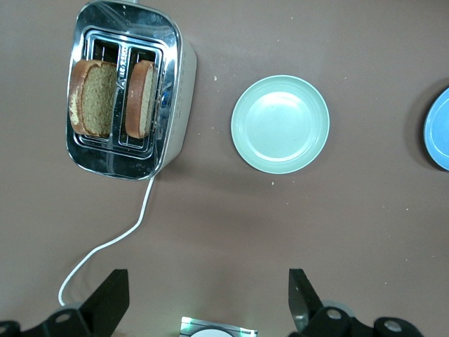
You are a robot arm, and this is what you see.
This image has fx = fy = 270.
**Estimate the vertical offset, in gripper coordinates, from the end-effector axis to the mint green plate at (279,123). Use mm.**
Up 127 mm.

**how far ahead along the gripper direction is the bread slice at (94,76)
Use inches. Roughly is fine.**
8 in.

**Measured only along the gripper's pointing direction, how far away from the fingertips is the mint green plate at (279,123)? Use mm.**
414 mm.

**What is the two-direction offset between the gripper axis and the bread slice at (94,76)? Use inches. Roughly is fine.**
Left 7 in; up 7 in.

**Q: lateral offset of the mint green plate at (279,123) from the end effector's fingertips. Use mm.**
Right 119 mm.

